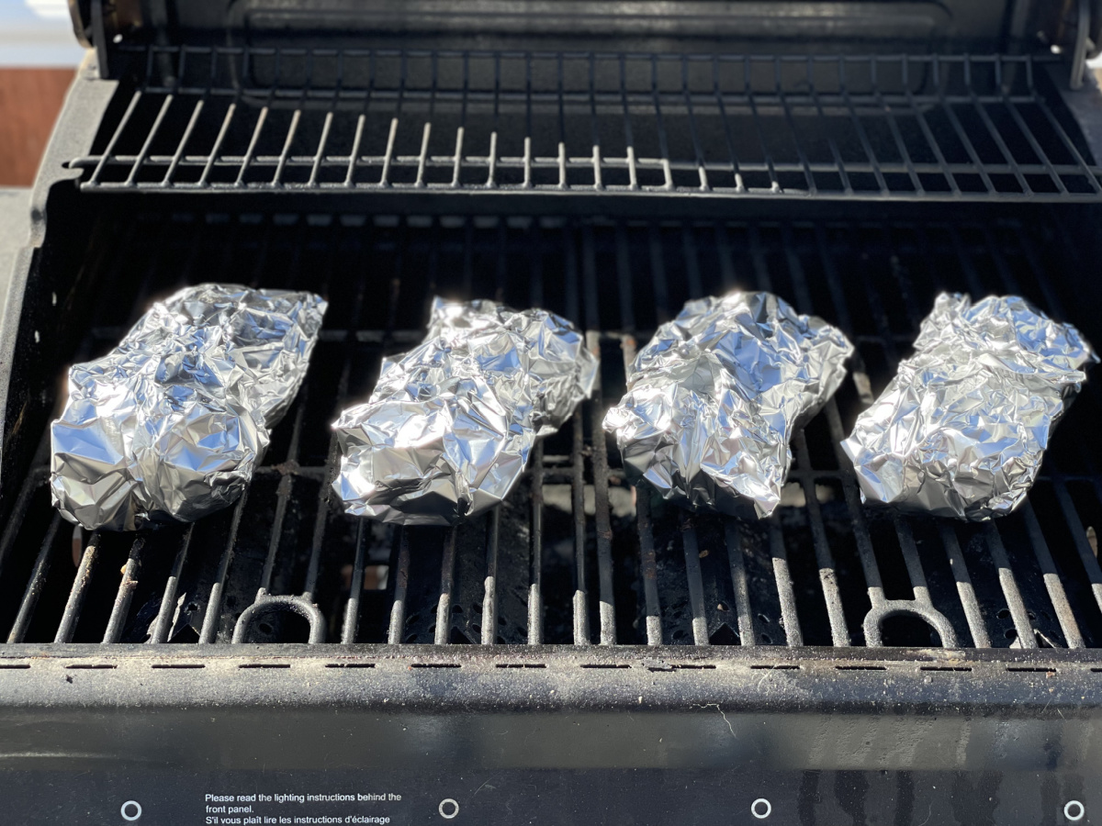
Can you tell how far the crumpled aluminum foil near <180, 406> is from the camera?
About 636 millimetres
